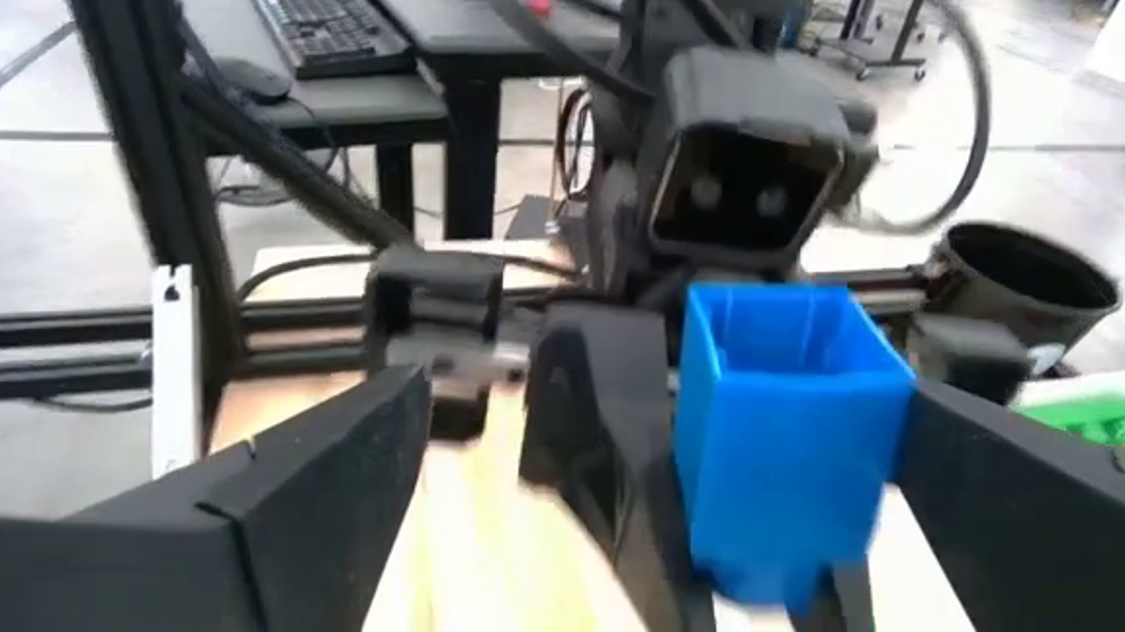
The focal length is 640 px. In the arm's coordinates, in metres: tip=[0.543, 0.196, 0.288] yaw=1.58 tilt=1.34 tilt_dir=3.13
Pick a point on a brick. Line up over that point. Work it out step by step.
Brick: pixel (789, 413)
Spot straight below the gripper: (632, 517)
Gap right in the picture ≈ 0.020 m
Gap up in the picture ≈ -0.007 m (measured in the arm's xy plane; from this camera angle, the point appears above the landing spot)
Picture right, in the arm's axes = (cos(yaw), sin(yaw)) = (cos(1.58), sin(1.58)) = (-0.009, 1.000)
Picture up, in the arm's axes = (-sin(yaw), cos(yaw)) = (-1.000, -0.009)
Move = gap right × picture right + gap up × picture up = 0.020 × (-0.009, 1.000) + (-0.007) × (-1.000, -0.009) = (0.007, 0.020) m
Target = tip + move = (0.543, 0.196) + (0.007, 0.020) = (0.550, 0.216) m
Distance to move = √(0.007² + 0.020²) = 0.021 m
Lined up to begin with (within 0.02 m)? 0.021 ≥ 0.02, so no
